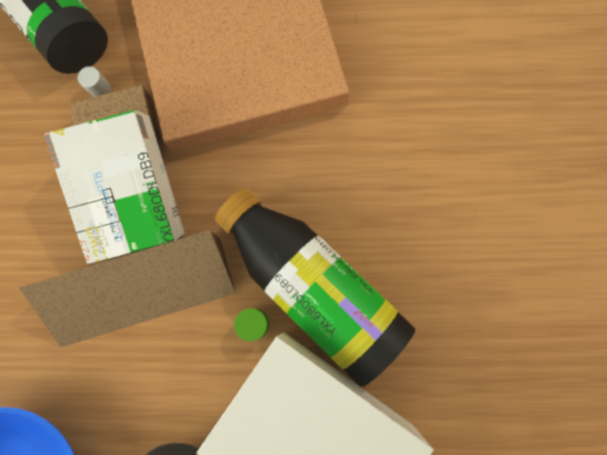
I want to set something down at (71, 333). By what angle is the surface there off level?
40°
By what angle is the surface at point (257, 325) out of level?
1°
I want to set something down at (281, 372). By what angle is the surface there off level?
0°
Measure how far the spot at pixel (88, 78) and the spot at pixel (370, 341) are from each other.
0.266 m
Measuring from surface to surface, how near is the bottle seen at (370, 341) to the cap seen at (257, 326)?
0.011 m
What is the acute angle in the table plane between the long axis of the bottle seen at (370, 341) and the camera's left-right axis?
44°
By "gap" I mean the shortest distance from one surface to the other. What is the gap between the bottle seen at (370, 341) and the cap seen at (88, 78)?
0.135 m
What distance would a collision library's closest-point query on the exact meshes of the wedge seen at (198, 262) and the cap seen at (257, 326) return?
0.014 m
